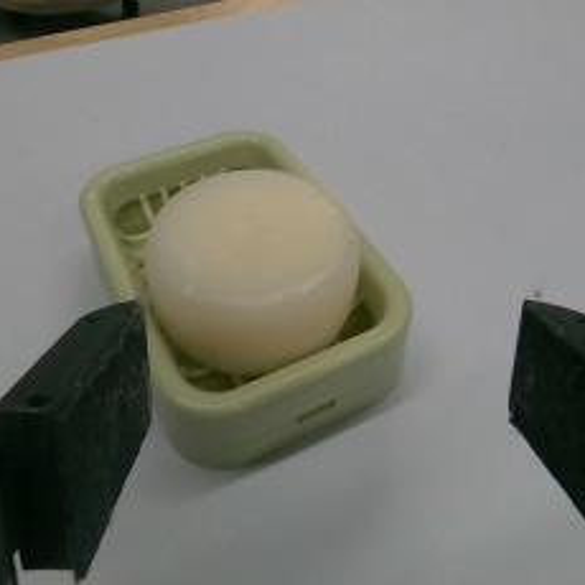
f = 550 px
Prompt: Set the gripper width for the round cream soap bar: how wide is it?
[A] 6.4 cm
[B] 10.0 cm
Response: A

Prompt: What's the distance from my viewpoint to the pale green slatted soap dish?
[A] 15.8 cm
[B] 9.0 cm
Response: A

